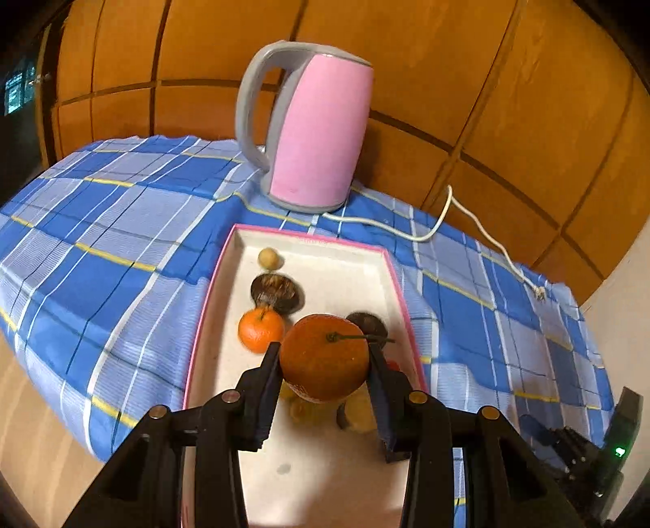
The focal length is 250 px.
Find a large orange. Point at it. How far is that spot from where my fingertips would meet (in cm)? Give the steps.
Where the fingertips would meet: at (322, 348), depth ~ 13.1 cm
Large orange: at (323, 356), depth ~ 9.4 cm
Forward = object depth - fingertip depth = 9.4 - 13.1 = -3.7 cm
Right of the fingertips ~ 0.1 cm
Down from the fingertips ~ -0.6 cm
Straight-line distance = sqrt(forward**2 + right**2 + down**2) = sqrt((-3.7)**2 + 0.1**2 + (-0.6)**2) = 3.7 cm
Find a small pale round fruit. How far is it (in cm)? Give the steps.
Location: (269, 259)
Edges: (260, 251), (278, 268)
Apparent size = sqrt((278 - 260)**2 + (268 - 251)**2) = 25 px
Physical size ~ 2.7 cm
Depth = focal length * physical size / apparent size = 250 * 2.7 / 25 = 27.0 cm
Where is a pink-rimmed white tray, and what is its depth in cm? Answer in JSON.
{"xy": [325, 264], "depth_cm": 29.8}
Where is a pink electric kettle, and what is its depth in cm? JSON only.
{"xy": [312, 138], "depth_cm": 27.9}
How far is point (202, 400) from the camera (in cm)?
16.0
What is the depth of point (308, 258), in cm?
29.6
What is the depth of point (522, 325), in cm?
35.5
